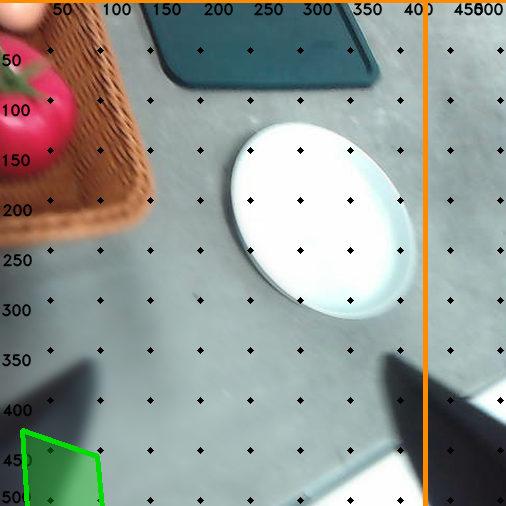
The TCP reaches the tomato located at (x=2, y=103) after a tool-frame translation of 13 cm to the left, 6 cm up and 18 cm forward.
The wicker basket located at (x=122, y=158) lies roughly 22 cm from the fingertips.
